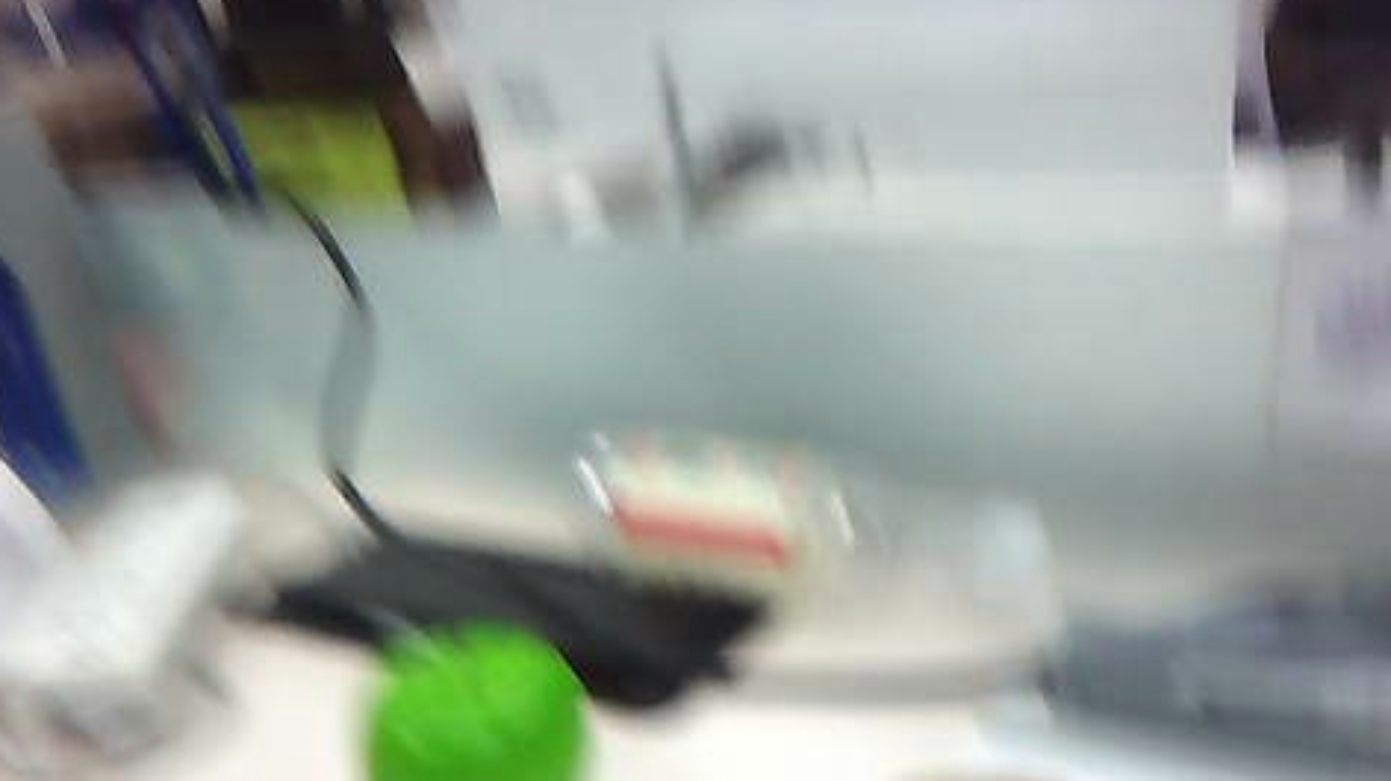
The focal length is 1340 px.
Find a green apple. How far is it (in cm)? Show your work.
Position in the image: (475, 726)
Endpoints: (366, 745), (584, 745)
Size in pixels = 584 − 366 = 218 px
Actual size ≈ 7.0 cm
Depth = focal length × actual size ÷ size in pixels = 1340 × 7.0 ÷ 218 = 43.0 cm
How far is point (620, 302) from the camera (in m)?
0.619
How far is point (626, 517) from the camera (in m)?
0.583
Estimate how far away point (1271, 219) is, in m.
0.444
